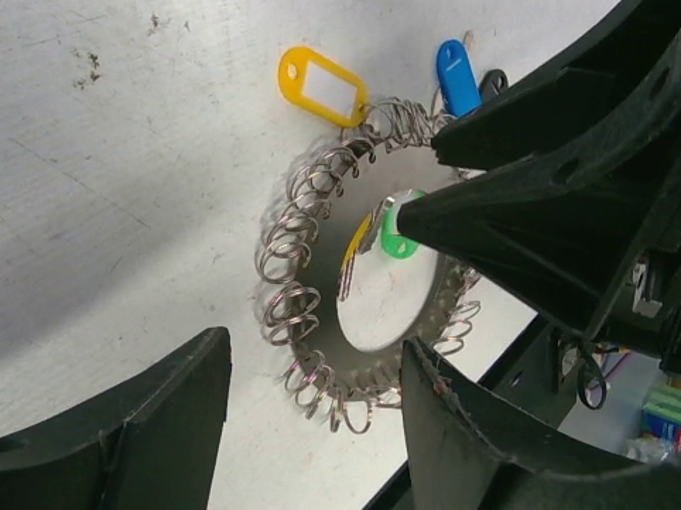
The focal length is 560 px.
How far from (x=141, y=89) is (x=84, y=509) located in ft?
0.466

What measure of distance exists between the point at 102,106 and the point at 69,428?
11.7 cm

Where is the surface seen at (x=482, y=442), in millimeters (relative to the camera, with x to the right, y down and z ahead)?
(19, 26, 75)

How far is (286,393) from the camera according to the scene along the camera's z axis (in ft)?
0.824

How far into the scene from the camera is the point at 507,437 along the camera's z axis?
0.079 metres

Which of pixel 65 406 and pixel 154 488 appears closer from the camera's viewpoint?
pixel 154 488

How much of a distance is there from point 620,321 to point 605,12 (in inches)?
10.40

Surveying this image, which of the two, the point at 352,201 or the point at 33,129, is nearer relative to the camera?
the point at 33,129

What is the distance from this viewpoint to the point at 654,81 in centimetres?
13.0

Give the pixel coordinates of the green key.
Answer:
(403,243)

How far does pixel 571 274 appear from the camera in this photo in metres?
0.179

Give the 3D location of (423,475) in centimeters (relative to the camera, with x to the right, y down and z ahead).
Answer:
(1.7, 4.4, 11.0)

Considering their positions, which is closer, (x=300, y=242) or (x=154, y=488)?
(x=154, y=488)

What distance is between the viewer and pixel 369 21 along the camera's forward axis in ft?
0.790

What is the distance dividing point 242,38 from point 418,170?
0.116 meters

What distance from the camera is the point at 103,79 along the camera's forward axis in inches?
6.56

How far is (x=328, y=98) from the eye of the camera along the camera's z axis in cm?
23.2

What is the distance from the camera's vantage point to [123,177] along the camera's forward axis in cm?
17.6
